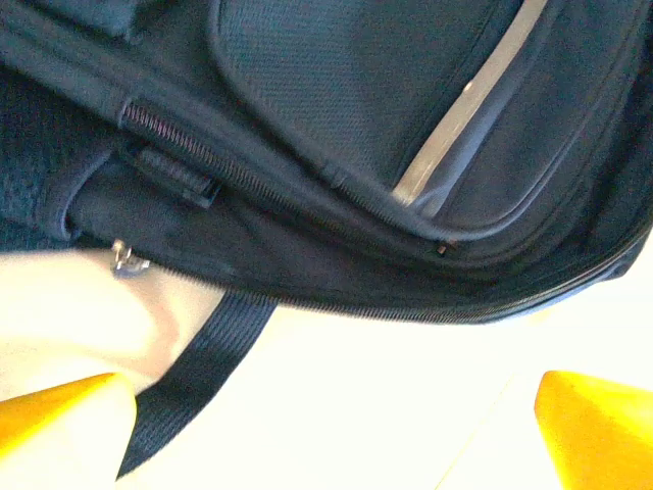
The side offset from the fingertips to the black strap works out to 0.069 m to the left.
The horizontal offset in the image from the tool tip to the dark navy fabric backpack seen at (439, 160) is 0.043 m to the right.
The forward distance from the fingertips along the gripper's pointing direction to the dark navy fabric backpack is 0.092 m.
